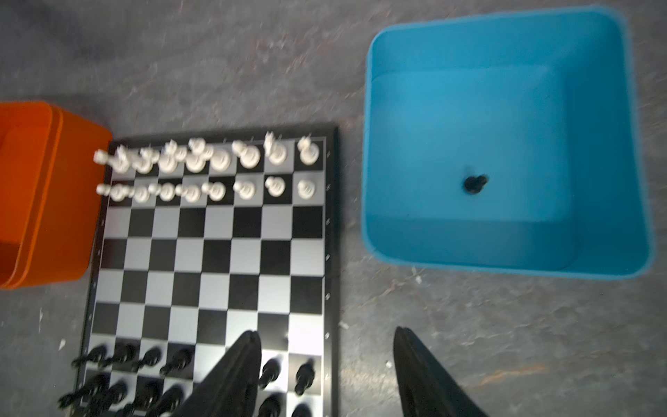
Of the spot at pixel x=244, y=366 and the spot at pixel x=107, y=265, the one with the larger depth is the spot at pixel x=107, y=265.
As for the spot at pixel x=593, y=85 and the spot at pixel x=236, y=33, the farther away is the spot at pixel x=236, y=33.
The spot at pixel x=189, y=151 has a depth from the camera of 26 cm.
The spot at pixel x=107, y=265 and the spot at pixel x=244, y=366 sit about 28 cm from each other.
